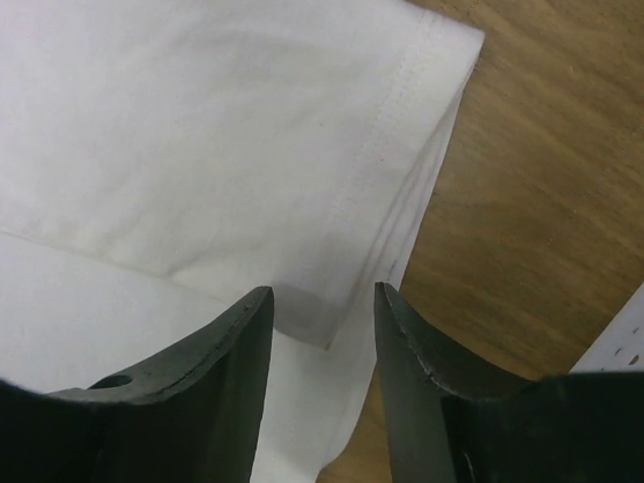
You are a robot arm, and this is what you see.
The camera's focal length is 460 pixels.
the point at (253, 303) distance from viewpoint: 124mm
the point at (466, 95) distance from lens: 144mm
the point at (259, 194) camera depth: 150mm
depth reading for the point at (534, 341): 171mm
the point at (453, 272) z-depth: 162mm
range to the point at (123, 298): 162mm
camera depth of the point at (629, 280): 163mm
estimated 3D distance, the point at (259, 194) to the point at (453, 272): 73mm
